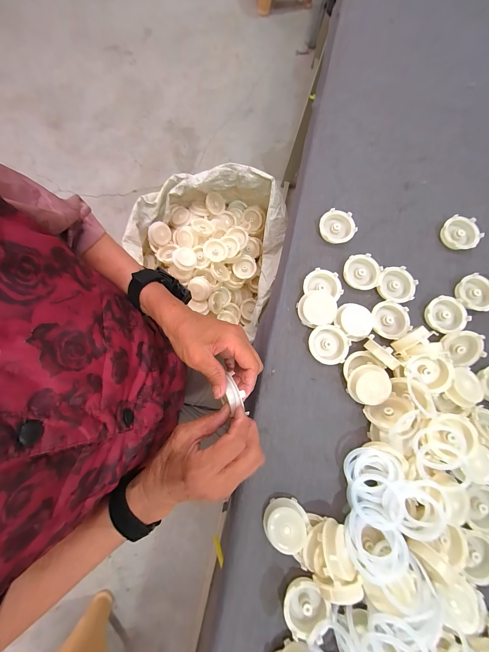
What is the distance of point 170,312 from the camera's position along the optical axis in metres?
0.292

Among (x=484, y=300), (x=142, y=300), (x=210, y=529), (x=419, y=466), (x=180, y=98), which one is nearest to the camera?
(x=142, y=300)

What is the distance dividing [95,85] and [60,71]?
0.229m

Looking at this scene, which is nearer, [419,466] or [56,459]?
[56,459]

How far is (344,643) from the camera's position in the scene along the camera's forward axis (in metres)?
0.322

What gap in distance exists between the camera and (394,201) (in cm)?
44.4

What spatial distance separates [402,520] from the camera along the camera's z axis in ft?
1.089

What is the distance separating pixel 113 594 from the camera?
0.931 metres

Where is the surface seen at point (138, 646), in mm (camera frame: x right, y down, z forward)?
(-380, 1122, 916)

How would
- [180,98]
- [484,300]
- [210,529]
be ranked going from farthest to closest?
[180,98], [210,529], [484,300]

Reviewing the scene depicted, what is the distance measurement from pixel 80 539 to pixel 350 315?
427mm

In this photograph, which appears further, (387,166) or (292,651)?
(387,166)

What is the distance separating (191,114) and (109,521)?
160.8 cm

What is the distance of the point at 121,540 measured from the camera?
0.271m

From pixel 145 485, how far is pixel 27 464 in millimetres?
130

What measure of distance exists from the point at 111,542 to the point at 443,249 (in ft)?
2.053

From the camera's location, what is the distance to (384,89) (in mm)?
472

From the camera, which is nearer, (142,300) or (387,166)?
(142,300)

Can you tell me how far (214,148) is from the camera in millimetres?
1214

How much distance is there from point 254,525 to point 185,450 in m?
0.180

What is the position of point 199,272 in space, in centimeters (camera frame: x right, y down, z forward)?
(-11.5, -13.7, 59.1)

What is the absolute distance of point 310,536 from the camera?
33.0 cm

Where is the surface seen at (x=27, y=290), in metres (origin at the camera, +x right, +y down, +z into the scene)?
(-0.155, -0.027, 0.162)
